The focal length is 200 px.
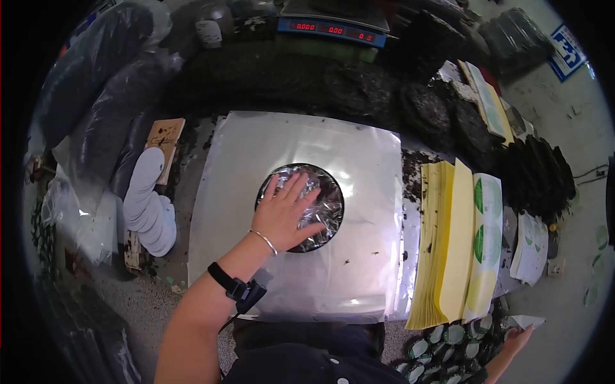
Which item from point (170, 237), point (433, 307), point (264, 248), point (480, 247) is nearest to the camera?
point (264, 248)

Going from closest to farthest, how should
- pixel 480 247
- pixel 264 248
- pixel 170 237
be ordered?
pixel 264 248 < pixel 170 237 < pixel 480 247

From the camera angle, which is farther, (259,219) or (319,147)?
(319,147)

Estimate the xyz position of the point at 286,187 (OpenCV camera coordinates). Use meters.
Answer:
(-0.070, -0.028, 0.391)

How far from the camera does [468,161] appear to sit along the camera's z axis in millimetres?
556

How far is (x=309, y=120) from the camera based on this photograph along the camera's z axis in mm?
489

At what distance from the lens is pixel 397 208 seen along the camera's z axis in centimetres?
49.5

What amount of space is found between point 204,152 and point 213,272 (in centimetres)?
33.8

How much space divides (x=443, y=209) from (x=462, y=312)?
1.188ft

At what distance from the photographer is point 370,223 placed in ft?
1.545

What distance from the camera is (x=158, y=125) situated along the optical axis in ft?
1.392

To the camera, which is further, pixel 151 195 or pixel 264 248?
pixel 151 195

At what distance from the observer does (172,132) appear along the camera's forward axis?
1.413ft

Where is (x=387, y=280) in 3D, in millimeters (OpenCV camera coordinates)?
(163, 196, 445)

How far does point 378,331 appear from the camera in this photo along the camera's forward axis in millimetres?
437

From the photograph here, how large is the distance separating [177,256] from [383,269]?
0.526m

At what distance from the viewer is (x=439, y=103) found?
1.744 feet

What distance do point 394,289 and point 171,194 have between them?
2.094 feet

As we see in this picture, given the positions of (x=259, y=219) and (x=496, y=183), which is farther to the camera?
(x=496, y=183)

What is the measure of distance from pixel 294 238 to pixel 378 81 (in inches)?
18.99

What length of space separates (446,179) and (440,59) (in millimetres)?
490

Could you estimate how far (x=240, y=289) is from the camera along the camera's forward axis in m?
0.275

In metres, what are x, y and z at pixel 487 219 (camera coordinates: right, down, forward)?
(0.550, 0.061, 0.485)
